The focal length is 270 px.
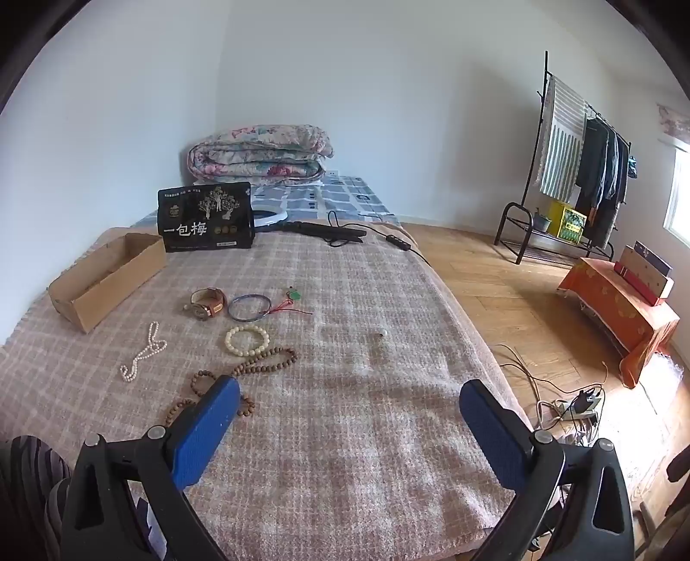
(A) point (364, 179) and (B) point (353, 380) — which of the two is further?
(A) point (364, 179)

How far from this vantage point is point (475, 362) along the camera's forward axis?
337 mm

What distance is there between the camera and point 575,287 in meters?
1.126

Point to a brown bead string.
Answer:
(242,373)

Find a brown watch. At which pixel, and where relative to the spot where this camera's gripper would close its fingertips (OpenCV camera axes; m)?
[208,302], offset (-0.225, -0.032, 0.259)

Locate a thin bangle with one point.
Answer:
[249, 307]

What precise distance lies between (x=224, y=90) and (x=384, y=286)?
1775mm

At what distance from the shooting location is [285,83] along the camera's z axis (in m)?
1.249

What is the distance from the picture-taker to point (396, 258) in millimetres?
587

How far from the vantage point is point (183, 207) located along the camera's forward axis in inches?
19.59

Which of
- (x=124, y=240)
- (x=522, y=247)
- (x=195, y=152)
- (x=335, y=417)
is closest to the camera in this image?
(x=335, y=417)

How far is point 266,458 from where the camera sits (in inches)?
8.32

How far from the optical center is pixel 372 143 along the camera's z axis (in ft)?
5.142

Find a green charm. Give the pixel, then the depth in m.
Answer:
(294,298), 0.424 m

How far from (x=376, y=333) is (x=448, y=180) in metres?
1.814

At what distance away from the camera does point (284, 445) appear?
0.742 feet

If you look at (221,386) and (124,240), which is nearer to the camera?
(221,386)

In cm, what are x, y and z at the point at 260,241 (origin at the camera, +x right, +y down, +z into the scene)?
(-20.9, -14.2, 60.5)

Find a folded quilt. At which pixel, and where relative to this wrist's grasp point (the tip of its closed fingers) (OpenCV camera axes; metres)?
(259, 152), offset (-0.436, -0.767, 0.990)

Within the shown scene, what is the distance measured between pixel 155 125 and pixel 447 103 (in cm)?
179.1

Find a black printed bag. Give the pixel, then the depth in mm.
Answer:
(206,223), 525 mm

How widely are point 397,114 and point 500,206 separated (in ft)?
3.730

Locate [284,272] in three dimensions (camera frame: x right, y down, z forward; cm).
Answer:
(-11.9, -5.3, 49.2)
